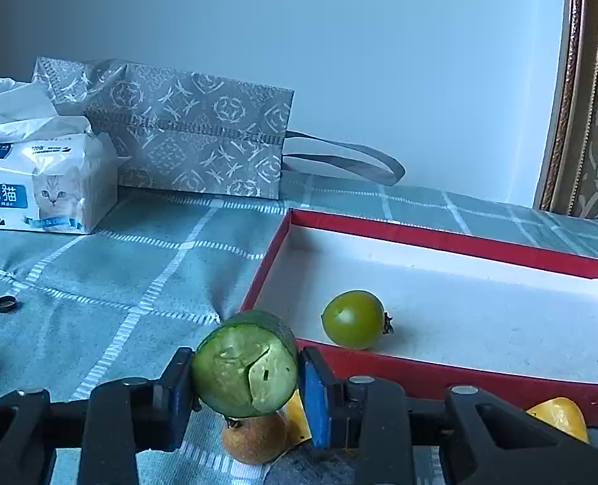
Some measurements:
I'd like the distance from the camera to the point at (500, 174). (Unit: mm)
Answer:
The depth is 776 mm.
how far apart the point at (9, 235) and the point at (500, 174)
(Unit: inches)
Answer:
Around 29.3 in.
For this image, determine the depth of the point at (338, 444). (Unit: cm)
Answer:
Close to 10.0 cm.
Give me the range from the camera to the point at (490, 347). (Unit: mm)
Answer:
It's roughly 291 mm from the lens.
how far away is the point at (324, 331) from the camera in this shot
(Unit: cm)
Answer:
Around 26.8 cm.
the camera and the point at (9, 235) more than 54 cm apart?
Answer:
No
